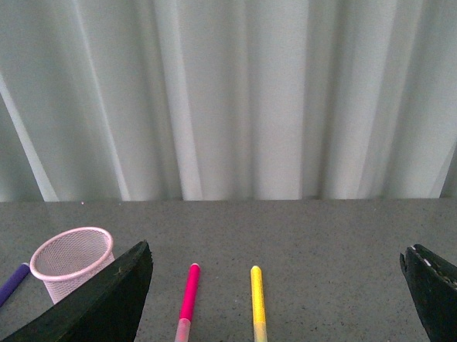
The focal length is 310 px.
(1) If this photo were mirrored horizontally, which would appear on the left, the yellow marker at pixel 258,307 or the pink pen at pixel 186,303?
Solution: the yellow marker
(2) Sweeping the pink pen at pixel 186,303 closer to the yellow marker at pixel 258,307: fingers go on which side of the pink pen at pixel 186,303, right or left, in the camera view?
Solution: left
